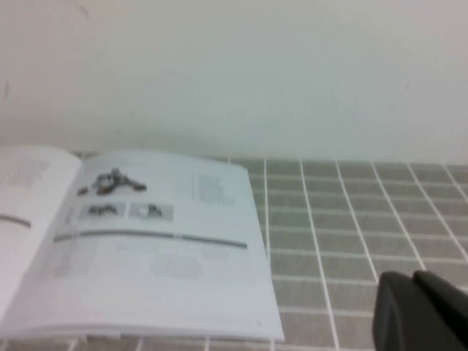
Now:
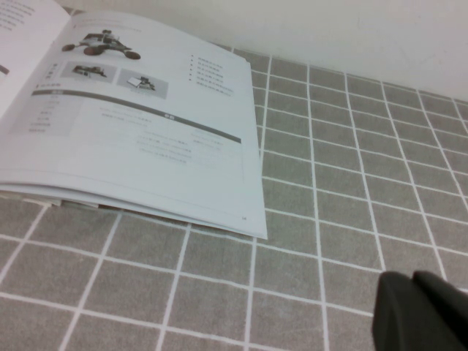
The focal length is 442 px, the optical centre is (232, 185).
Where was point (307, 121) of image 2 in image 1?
[307, 214]
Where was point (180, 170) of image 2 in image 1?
[192, 287]
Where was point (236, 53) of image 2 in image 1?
[233, 162]
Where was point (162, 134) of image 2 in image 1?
[172, 255]
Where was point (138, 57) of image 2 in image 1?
[144, 188]
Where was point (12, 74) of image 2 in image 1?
[34, 227]
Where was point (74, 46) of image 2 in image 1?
[87, 189]
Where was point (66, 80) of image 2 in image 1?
[83, 222]
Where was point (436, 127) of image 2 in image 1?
[433, 198]
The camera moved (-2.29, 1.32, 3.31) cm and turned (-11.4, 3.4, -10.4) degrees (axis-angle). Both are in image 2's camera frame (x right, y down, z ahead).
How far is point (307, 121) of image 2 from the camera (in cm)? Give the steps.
In image 1: (307, 214)
Lens distortion: small
With the camera's turn undone = (307, 214) rotated by (11.4, -3.4, 10.4) degrees = (282, 137)
Shift in x = 282 − 307 = -25 px
Pixels from centre = 282 − 232 = 50 px
Depth = (focal length × move right − pixels from centre × move ahead) / shift = (442 × (-2.29) − 50 × 3.31) / (-25) = (-1012.18 − 165.5) / (-25) = -1177.68 / (-25) = 47.1 cm
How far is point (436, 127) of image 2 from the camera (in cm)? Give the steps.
In image 1: (433, 198)
Lens distortion: small
With the camera's turn undone = (433, 198) rotated by (11.4, -3.4, 10.4) degrees = (406, 144)
Shift in x = 406 − 436 = -30 px
Pixels from centre = 406 − 232 = 174 px
Depth = (focal length × move right − pixels from centre × move ahead) / shift = (442 × (-2.29) − 174 × 3.31) / (-30) = (-1012.18 − 575.94) / (-30) = -1588.12 / (-30) = 52.9 cm
